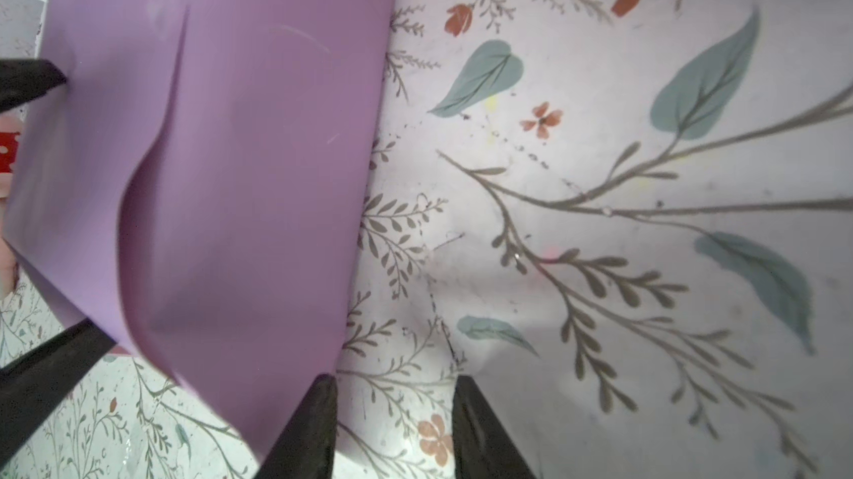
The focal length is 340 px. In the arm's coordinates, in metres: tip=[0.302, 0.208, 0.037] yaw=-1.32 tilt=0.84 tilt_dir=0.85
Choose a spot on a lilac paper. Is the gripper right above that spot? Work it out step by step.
Lilac paper: pixel (183, 217)
Spot straight below the gripper: (434, 375)
Error right in the picture ≈ -0.032 m
Error up in the picture ≈ 0.044 m
Picture right, in the arm's axes = (cos(yaw), sin(yaw)) = (cos(-1.32), sin(-1.32)) = (0.248, -0.969)
Picture up, in the arm's axes = (-sin(yaw), cos(yaw)) = (0.969, 0.248)
Move = error right * picture right + error up * picture up = -0.032 * (0.248, -0.969) + 0.044 * (0.969, 0.248) = (0.035, 0.042) m
Target = tip + move = (0.302, 0.208) + (0.035, 0.042) = (0.337, 0.250) m
Distance to move = sqrt(0.035^2 + 0.042^2) = 0.055 m
Lined up (within 0.02 m)? 0.055 >= 0.02, so no
